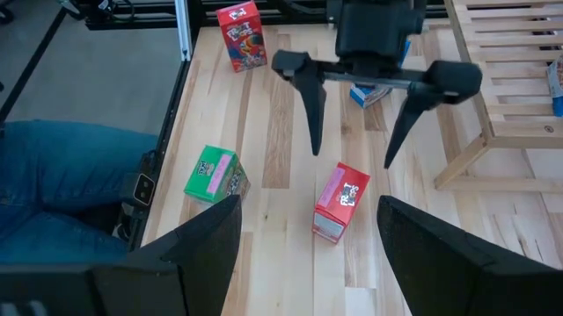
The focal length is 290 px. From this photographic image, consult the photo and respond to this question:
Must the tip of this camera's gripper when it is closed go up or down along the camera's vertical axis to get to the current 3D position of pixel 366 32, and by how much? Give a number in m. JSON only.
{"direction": "up", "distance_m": 0.117}

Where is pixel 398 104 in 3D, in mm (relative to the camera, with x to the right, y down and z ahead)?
(218, -108, 542)

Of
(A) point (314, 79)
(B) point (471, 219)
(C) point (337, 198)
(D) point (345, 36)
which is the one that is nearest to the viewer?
(D) point (345, 36)

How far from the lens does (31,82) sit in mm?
1876

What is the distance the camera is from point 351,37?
22.0 centimetres

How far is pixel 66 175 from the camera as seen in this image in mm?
606

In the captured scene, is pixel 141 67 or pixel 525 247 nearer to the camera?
pixel 525 247

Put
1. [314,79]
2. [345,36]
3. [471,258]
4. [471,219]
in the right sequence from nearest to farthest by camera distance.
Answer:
[471,258]
[345,36]
[314,79]
[471,219]

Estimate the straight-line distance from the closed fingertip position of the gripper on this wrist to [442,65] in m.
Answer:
0.21

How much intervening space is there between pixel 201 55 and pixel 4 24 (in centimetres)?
261.7

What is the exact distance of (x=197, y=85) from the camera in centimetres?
60.0

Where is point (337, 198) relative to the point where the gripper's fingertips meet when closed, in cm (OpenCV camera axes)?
(5.3, 2.7, 22.8)

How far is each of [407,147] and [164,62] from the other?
1812mm

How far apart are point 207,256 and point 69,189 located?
2.308 ft

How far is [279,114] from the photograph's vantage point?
55.0 centimetres

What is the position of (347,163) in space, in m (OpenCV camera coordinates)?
(0.109, 0.006, 0.492)

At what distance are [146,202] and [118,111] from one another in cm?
151.0

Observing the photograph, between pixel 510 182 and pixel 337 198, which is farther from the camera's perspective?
pixel 510 182

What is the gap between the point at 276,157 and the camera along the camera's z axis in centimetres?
50.7

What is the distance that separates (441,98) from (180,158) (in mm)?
429

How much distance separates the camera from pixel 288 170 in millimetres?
493

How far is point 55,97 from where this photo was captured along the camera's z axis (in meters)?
1.79

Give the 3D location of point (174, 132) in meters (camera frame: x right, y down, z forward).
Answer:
(-0.213, -0.055, 0.549)

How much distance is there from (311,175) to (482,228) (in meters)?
0.27

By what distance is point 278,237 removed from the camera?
1.448 feet

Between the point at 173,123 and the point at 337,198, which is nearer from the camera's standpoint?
the point at 337,198

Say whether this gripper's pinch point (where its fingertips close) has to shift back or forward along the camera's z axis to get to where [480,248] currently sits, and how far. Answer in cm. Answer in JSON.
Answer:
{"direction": "back", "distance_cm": 4.5}
